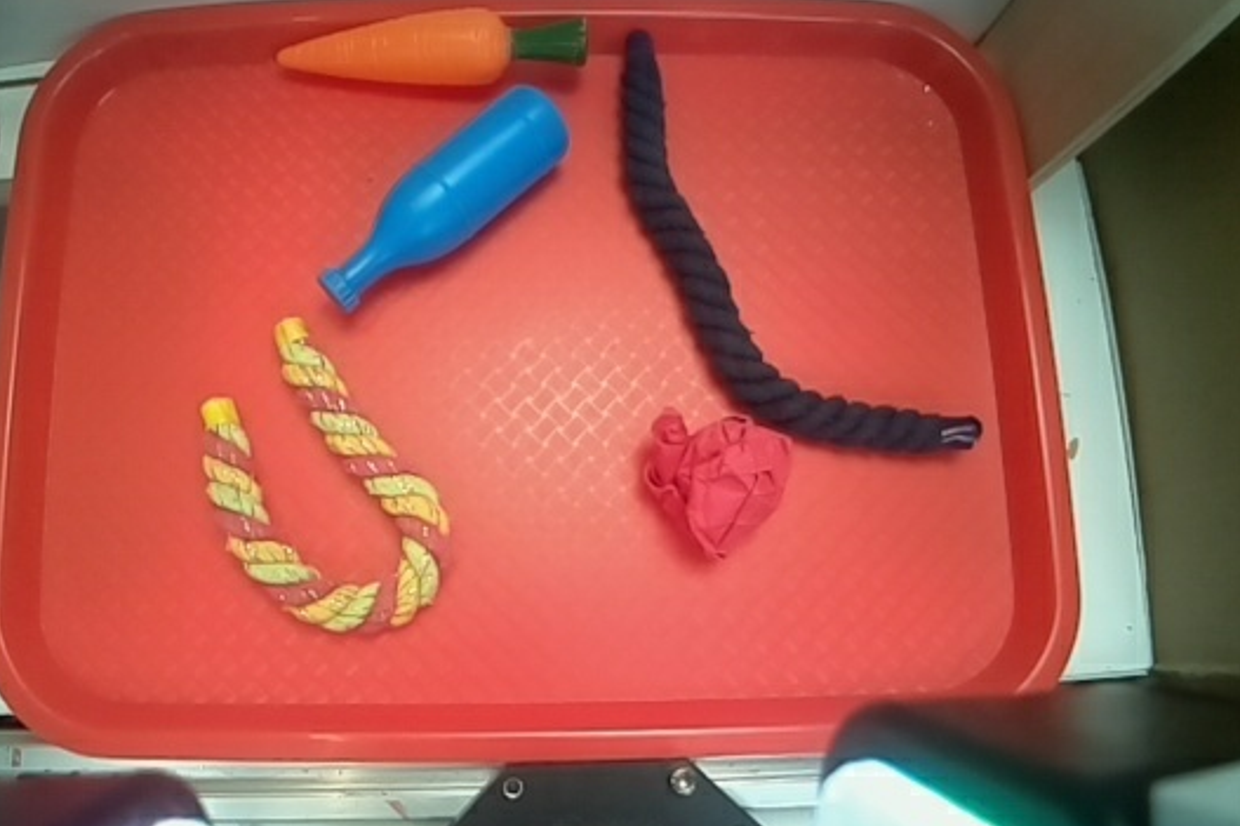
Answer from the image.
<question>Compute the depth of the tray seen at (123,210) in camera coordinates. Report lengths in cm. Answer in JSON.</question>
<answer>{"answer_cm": 31.2}</answer>
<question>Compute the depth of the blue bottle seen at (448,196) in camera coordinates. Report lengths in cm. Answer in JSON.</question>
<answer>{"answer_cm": 29.1}</answer>
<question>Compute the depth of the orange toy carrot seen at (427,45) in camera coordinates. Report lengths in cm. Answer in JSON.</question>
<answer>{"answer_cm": 30.8}</answer>
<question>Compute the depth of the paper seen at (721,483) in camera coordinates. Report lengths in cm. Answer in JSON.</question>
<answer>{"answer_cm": 26.6}</answer>
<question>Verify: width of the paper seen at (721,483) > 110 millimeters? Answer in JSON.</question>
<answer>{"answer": false}</answer>
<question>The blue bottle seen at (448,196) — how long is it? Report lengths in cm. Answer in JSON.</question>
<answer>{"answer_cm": 11.5}</answer>
